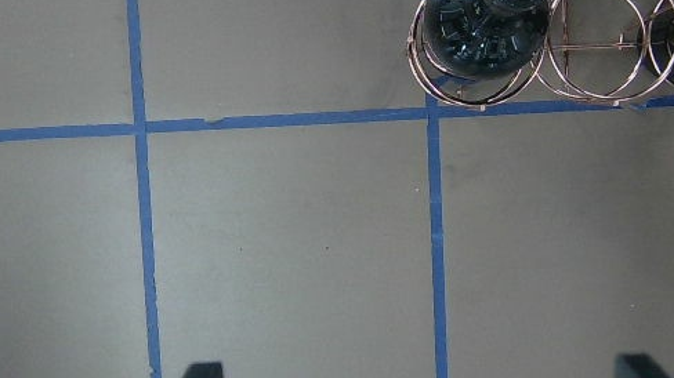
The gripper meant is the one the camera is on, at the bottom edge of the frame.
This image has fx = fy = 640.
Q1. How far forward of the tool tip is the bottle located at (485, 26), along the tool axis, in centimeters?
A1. 18.7 cm.

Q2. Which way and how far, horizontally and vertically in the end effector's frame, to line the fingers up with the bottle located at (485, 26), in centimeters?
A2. Right 4.9 cm, up 10.0 cm.

